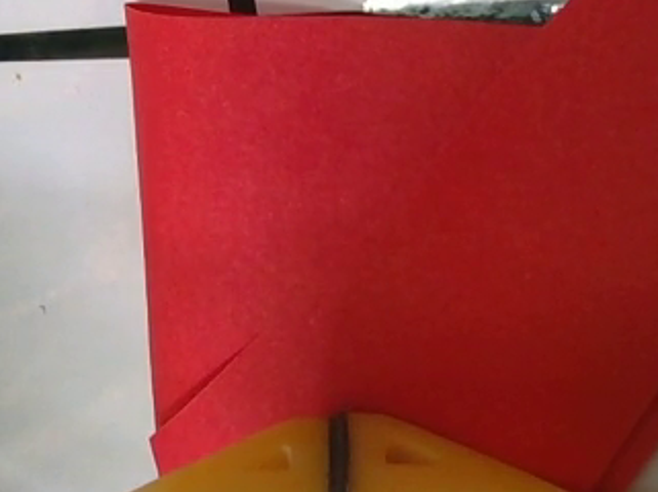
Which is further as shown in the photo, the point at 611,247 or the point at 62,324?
the point at 62,324

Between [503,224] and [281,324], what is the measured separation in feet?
0.103

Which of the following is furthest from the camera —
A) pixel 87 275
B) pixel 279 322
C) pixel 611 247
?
pixel 87 275

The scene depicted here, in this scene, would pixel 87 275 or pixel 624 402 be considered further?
pixel 87 275

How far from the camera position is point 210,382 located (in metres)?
0.105

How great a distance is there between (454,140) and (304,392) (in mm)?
37

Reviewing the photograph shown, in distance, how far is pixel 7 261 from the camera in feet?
0.445

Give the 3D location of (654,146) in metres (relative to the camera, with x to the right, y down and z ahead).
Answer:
(0.025, -0.008, 0.062)

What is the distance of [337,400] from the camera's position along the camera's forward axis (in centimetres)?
9.3

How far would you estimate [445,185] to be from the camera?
0.246ft

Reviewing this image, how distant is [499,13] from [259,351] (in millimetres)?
49

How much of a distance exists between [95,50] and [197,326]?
1.49 inches

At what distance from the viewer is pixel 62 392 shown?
0.455 ft

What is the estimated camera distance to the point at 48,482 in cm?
15.4

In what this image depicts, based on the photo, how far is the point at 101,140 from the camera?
0.108 metres

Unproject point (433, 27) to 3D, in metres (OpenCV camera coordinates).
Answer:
(0.009, -0.019, 0.070)

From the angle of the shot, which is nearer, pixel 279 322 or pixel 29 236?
pixel 279 322

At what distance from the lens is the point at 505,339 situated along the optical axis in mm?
77

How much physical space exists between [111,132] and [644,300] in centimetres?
7.0

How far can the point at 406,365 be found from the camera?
0.279ft

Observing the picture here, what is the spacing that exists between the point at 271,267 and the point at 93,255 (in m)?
0.040

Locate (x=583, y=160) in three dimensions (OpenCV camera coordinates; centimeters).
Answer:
(2.1, -0.7, 6.6)

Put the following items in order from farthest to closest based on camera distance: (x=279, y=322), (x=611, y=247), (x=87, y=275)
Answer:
(x=87, y=275)
(x=279, y=322)
(x=611, y=247)
